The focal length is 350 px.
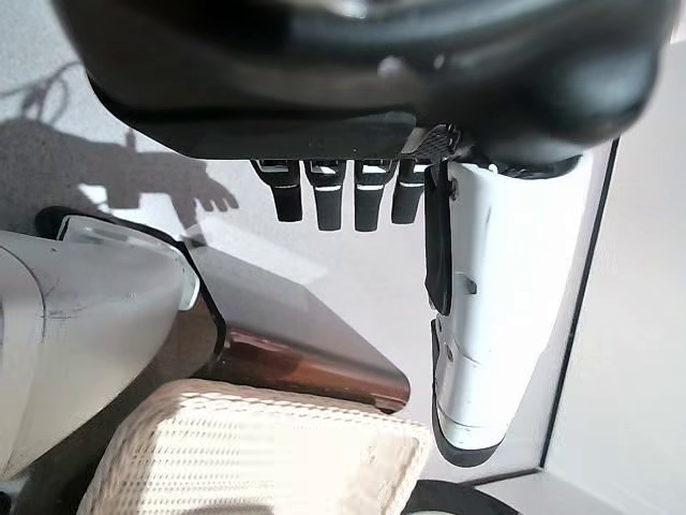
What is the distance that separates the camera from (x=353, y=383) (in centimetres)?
43.5

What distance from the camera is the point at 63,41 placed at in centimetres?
50.4

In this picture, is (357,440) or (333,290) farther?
(333,290)

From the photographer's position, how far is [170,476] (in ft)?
1.025

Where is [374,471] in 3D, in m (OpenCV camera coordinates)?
(0.029, 0.285, 0.451)

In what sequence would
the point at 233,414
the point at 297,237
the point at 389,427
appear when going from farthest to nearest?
the point at 297,237 → the point at 389,427 → the point at 233,414

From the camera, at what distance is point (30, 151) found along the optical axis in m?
0.511

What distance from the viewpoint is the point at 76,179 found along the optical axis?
547 millimetres

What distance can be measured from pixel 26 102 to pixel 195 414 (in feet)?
1.796

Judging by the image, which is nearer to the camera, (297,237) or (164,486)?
(164,486)

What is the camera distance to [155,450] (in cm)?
29.4

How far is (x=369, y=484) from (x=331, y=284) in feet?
1.724

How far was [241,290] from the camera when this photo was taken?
0.488 m

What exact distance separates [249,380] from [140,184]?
441 mm

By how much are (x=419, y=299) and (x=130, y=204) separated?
0.865 metres

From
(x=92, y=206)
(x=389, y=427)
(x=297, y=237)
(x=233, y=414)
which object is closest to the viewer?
(x=233, y=414)

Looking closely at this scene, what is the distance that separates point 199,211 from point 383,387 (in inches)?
18.46

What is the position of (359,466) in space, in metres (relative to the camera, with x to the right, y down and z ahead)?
(0.010, 0.284, 0.461)

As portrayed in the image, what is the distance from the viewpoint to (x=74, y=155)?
54.1 centimetres

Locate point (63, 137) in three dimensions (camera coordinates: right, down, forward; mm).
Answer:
(-438, -172, 530)

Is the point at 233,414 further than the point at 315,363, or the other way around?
the point at 315,363

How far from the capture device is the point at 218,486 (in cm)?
34.7

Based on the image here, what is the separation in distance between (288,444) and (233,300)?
173 millimetres
